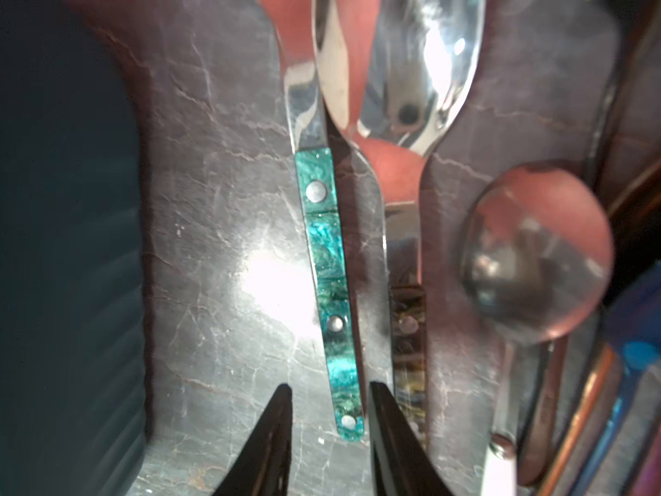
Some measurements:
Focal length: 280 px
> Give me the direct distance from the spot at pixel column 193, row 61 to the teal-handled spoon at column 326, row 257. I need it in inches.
About 3.0 inches.
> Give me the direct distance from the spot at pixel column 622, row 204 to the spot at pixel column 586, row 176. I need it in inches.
About 0.5 inches.
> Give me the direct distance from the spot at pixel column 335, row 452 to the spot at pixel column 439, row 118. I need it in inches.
About 5.7 inches.
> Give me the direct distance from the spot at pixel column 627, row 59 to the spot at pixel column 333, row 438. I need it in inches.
About 6.5 inches.
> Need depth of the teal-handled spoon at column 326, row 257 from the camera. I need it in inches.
About 3.8 inches.
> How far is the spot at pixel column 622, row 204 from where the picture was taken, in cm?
About 7.4 centimetres.
